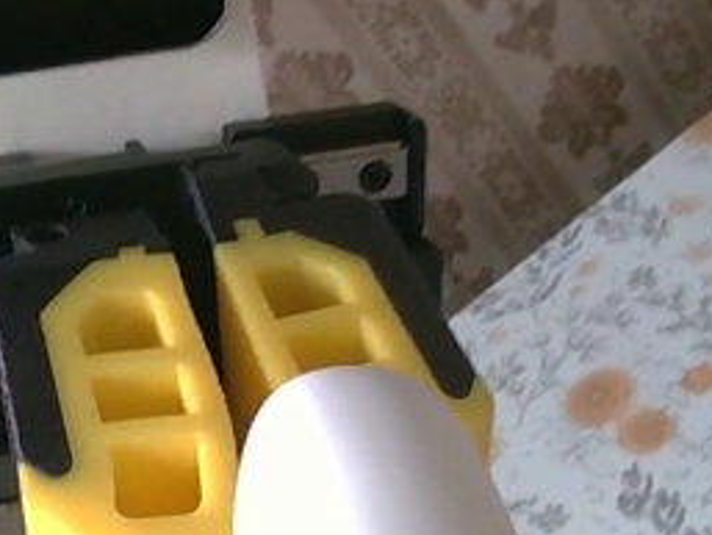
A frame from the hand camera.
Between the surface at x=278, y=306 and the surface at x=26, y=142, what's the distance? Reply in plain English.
0.054 meters
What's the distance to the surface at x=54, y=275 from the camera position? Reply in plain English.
Estimated at 0.141 meters.
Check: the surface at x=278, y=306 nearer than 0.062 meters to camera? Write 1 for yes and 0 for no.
0
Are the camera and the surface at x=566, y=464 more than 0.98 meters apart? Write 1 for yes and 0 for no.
0
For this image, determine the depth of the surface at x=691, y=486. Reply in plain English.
Close to 0.541 meters.
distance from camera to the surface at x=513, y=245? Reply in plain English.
Maybe 0.826 meters.
